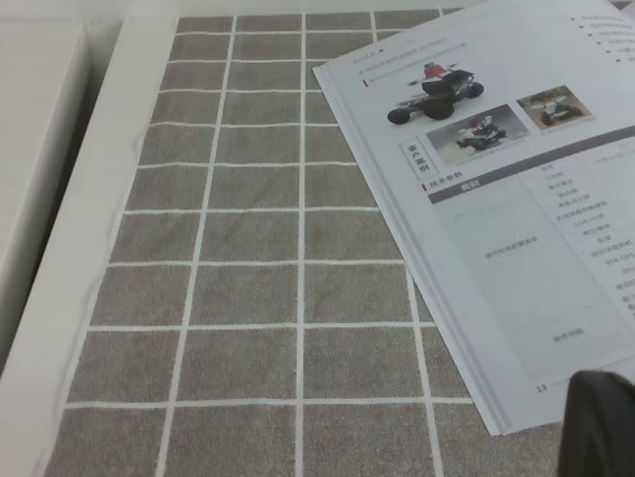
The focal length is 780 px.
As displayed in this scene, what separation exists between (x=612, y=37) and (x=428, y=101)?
0.126 metres

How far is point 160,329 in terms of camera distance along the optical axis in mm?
341

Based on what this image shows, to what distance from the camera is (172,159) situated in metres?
0.440

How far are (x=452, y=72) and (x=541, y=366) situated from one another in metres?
0.229

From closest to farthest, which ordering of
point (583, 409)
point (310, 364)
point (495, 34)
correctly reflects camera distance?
point (583, 409), point (310, 364), point (495, 34)

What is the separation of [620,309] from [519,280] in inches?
1.65

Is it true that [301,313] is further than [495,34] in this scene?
No

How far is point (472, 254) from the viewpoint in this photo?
0.361 m

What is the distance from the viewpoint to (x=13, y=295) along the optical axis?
1.216ft

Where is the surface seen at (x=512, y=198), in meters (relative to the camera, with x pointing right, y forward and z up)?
(0.095, 0.386, 0.020)

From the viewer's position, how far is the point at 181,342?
1.097 ft

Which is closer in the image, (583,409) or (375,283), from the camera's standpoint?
(583,409)

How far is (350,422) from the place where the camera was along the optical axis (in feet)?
0.982

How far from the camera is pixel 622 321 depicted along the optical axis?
32.2 centimetres

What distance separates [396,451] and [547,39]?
309 millimetres

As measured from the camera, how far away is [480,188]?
39.6 centimetres

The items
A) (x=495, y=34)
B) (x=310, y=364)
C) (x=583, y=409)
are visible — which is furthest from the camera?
(x=495, y=34)

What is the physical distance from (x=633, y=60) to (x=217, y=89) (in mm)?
251

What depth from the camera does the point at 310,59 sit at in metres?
0.524

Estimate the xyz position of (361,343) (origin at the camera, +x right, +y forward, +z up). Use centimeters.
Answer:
(1.8, 33.0, -4.4)

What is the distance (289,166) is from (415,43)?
0.493 feet

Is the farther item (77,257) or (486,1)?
(486,1)

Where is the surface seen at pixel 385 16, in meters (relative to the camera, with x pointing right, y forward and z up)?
(0.049, 0.568, 0.161)
